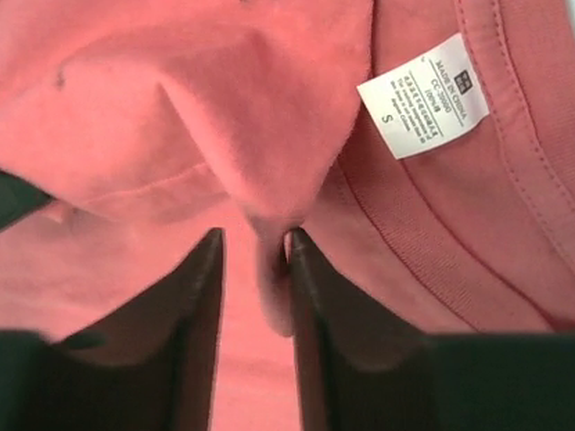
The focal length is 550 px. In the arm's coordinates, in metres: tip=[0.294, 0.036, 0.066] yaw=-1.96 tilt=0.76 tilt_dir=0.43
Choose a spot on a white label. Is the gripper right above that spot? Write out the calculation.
White label: at (424, 101)
Where the gripper would land: (345, 176)
Error right in the image ≈ 0.029 m
Error up in the image ≈ 0.034 m
Image right, in the arm's axes = (cos(yaw), sin(yaw)) = (cos(-1.96), sin(-1.96)) = (-0.379, -0.925)
Image up, in the arm's axes = (-sin(yaw), cos(yaw)) = (0.925, -0.379)
Move = error right · image right + error up · image up = 0.029 · (-0.379, -0.925) + 0.034 · (0.925, -0.379) = (0.020, -0.040) m
Goal = tip + move = (0.294, 0.036) + (0.020, -0.040) = (0.314, -0.004) m
Length of the move = √(0.020² + (-0.040)²) = 0.045 m
Lined up (within 0.02 m)? 0.045 ≥ 0.02, so no
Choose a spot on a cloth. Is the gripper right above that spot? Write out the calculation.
Cloth: at (139, 21)
Where the gripper would land: (345, 176)
Error right in the image ≈ -0.084 m
Error up in the image ≈ 0.048 m
Image right, in the arm's axes = (cos(yaw), sin(yaw)) = (cos(-1.96), sin(-1.96)) = (-0.379, -0.925)
Image up, in the arm's axes = (-sin(yaw), cos(yaw)) = (0.925, -0.379)
Move = error right · image right + error up · image up = -0.084 · (-0.379, -0.925) + 0.048 · (0.925, -0.379) = (0.076, 0.060) m
Goal = tip + move = (0.294, 0.036) + (0.076, 0.060) = (0.370, 0.096) m
Length of the move = √(0.076² + 0.060²) = 0.097 m
Lined up (within 0.02 m)? 0.097 ≥ 0.02, so no
